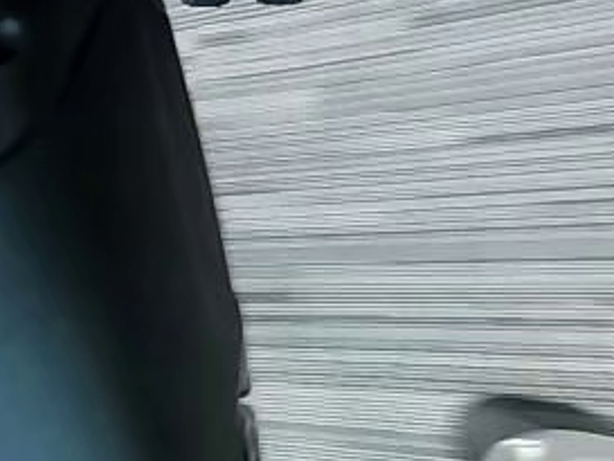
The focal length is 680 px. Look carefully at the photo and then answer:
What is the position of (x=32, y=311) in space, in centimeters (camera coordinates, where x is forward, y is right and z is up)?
(6.6, -2.5, -0.7)

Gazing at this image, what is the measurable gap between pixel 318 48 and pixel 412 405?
35.2 centimetres

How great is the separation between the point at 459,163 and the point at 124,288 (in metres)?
0.553

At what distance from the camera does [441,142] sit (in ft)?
1.994

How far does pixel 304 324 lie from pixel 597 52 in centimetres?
35.5

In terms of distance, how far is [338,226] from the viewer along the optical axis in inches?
25.40

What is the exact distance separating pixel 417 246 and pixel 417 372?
0.350ft

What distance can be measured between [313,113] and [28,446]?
615 millimetres

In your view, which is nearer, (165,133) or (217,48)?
(165,133)

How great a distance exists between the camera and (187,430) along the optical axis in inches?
3.34

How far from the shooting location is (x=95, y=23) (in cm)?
6.2

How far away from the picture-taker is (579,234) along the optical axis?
0.548m

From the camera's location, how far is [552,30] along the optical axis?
1.879ft

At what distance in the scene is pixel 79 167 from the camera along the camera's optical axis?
0.207ft

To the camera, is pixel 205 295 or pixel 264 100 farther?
pixel 264 100

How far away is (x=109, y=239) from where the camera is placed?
6.8 centimetres

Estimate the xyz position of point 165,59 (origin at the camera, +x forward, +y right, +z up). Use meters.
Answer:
(0.073, -0.016, 0.019)

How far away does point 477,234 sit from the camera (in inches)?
22.99

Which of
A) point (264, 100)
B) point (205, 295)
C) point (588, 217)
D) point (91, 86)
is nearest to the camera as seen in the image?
point (91, 86)

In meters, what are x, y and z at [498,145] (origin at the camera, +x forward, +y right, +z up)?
(0.584, 0.167, 0.075)

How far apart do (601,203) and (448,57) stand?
0.620 ft

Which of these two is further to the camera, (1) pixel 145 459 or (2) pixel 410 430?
(2) pixel 410 430

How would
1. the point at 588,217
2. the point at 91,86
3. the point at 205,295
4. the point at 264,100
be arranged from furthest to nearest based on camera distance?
the point at 264,100
the point at 588,217
the point at 205,295
the point at 91,86
